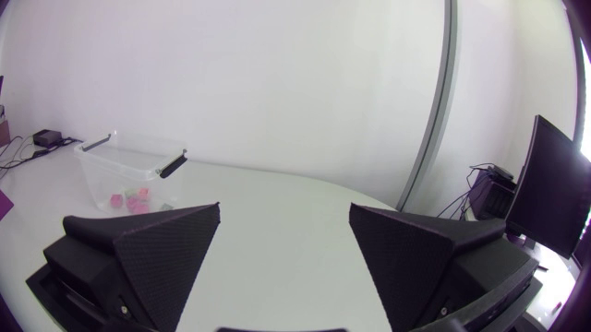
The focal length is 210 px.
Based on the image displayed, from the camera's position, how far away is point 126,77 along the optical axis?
625mm

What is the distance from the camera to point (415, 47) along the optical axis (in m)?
0.692

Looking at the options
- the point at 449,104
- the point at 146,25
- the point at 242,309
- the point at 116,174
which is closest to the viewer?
the point at 242,309

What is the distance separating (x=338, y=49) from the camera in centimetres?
68.5

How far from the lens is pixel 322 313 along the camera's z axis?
0.978 feet

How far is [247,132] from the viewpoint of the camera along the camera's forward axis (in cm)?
77.1

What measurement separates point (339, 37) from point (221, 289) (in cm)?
82.6

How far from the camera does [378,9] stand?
0.627 m

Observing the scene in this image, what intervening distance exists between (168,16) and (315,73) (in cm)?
61.0

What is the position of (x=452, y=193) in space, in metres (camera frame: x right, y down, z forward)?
(1.079, 0.248, 1.049)

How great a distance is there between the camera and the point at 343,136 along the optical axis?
0.814 m

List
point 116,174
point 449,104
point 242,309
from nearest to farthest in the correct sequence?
point 242,309
point 116,174
point 449,104

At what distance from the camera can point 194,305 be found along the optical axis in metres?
0.264

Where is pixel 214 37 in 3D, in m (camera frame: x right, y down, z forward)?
(-0.256, -0.418, 0.627)

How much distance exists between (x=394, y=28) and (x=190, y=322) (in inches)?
42.37

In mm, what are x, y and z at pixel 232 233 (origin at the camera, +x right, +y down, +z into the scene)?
(-130, 186, 463)

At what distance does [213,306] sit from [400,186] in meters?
0.968

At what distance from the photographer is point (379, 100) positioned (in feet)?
2.524

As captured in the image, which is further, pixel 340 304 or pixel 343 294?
pixel 343 294

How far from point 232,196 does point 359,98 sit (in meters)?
0.585

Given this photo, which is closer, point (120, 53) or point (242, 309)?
point (242, 309)

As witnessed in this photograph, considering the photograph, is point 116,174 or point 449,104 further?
point 449,104

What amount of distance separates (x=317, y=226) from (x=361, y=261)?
15.9 cm
